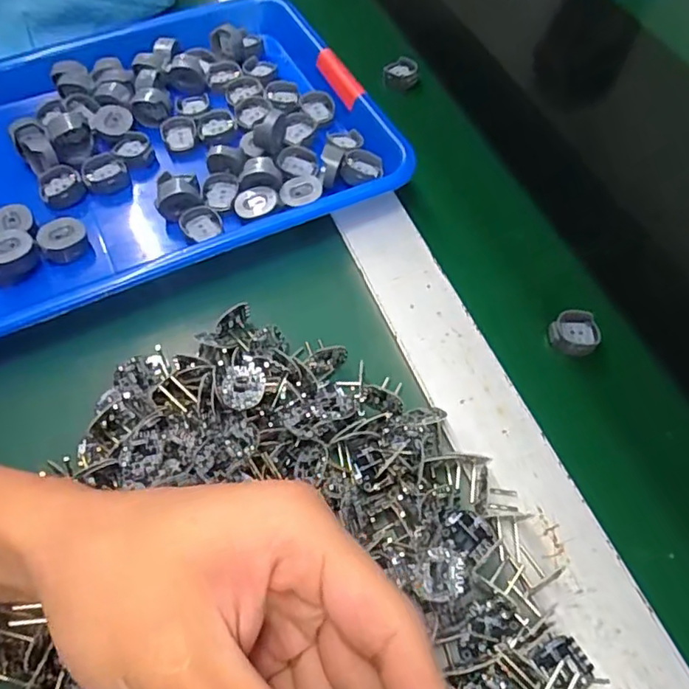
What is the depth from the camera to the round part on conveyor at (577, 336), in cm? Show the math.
Edge pixels: (547, 334), (601, 334)
Physical span across the line of sight: about 3.3 cm
Apparent span = 601 - 547 = 54 px
Focal length: about 570 px
Depth = focal length * physical span / apparent span = 570 * 3.3 / 54 = 34.8 cm
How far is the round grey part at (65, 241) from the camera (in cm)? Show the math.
Edge pixels: (36, 240), (89, 241)
Physical span across the line of sight: about 3.3 cm
Apparent span = sqrt((89 - 36)^2 + (241 - 240)^2) = 53 px
Depth = focal length * physical span / apparent span = 570 * 3.3 / 53 = 35.5 cm
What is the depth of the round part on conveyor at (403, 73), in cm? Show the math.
Edge pixels: (382, 73), (419, 73)
Physical span across the line of sight: about 3.0 cm
Apparent span = 419 - 382 = 37 px
Depth = focal length * physical span / apparent span = 570 * 3.0 / 37 = 46.2 cm
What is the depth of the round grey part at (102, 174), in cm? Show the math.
Edge pixels: (80, 173), (129, 173)
Physical span across the line of sight: about 3.3 cm
Apparent span = 129 - 80 = 49 px
Depth = focal length * physical span / apparent span = 570 * 3.3 / 49 = 38.4 cm
